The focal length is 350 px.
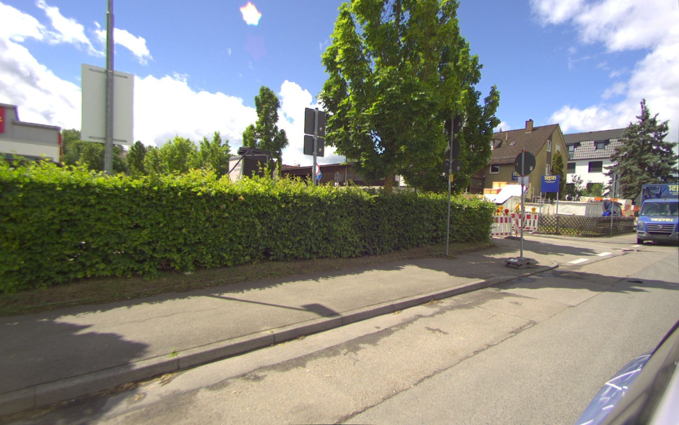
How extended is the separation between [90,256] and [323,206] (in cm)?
428

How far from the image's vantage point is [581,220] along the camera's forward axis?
19466mm

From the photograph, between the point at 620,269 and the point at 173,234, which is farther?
the point at 620,269

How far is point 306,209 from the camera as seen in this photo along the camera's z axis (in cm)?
743

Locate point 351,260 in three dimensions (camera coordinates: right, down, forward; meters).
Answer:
(0.37, 1.15, 8.03)

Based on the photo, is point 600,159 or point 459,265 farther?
point 600,159

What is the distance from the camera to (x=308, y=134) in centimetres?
824

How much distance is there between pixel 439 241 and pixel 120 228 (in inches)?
346

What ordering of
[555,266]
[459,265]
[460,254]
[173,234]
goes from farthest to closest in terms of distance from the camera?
[460,254], [555,266], [459,265], [173,234]

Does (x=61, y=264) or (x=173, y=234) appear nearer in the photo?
(x=61, y=264)

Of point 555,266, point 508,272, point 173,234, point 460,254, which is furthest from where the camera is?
point 460,254

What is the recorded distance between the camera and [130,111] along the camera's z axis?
616 cm

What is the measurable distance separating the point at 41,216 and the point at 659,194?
25431mm

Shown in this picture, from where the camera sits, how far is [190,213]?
5.91m

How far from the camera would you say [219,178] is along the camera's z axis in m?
6.50

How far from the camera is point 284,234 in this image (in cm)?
725

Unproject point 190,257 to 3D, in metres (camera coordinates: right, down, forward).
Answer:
(-2.45, 0.79, 5.93)

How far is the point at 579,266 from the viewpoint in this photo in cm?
950

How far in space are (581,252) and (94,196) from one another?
47.3ft

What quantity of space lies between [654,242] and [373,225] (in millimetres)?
17553

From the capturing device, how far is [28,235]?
4.62m

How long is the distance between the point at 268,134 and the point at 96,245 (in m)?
22.9

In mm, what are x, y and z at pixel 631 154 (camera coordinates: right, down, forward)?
(30751, -5374, 36402)
